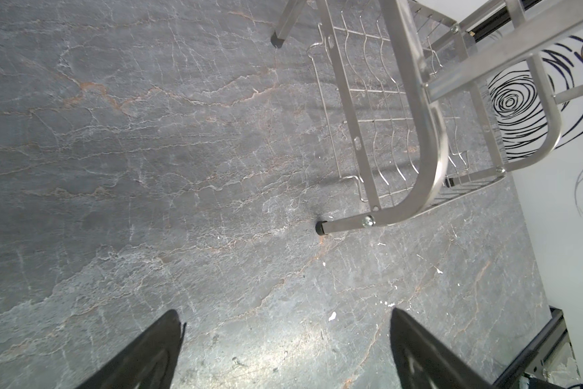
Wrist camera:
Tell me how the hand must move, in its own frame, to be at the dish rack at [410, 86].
Using the gripper's own axes, the move from the fingertips to the dish rack at [410, 86] is 8.2 cm to the right, 7.9 cm up and 9.5 cm forward.
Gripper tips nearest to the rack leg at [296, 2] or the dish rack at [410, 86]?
Comparing distances from the fingertips to the rack leg at [296, 2] and to the dish rack at [410, 86], the shorter one belongs to the dish rack.
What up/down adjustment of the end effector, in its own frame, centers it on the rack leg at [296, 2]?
For the arm to point straight at the rack leg at [296, 2], its up/down shift in the tool frame is 14.8 cm up.
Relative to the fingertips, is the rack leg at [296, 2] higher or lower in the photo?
The rack leg at [296, 2] is higher in the photo.
